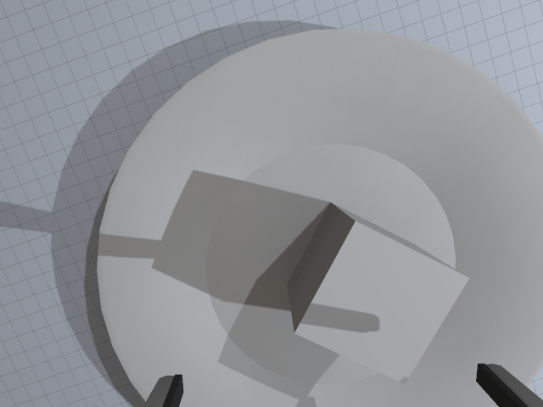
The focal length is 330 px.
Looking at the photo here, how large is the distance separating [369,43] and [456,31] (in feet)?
0.170

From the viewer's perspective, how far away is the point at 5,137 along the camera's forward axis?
0.164 metres

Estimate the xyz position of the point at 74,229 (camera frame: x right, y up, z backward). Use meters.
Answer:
(-0.102, -0.013, -0.171)

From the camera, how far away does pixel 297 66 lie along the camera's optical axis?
14.6cm

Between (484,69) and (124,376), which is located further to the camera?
(124,376)

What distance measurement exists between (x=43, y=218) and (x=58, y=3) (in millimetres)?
104

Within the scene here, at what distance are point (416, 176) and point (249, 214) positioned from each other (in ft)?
0.279

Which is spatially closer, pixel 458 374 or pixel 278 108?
pixel 278 108

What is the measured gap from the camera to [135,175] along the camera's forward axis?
0.150 metres

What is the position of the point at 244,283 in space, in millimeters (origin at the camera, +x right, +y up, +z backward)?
(-14, -42, -173)

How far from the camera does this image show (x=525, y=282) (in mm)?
164

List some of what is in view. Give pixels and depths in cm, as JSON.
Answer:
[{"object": "block", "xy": [370, 293], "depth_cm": 12.3}, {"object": "plate", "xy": [266, 193], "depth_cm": 16.6}]

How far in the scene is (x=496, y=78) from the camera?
0.163 metres

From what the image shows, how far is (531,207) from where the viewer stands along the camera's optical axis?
15.7 centimetres

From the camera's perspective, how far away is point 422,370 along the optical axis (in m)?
0.177

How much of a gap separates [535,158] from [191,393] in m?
0.201

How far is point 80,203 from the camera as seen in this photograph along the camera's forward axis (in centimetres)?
17.0
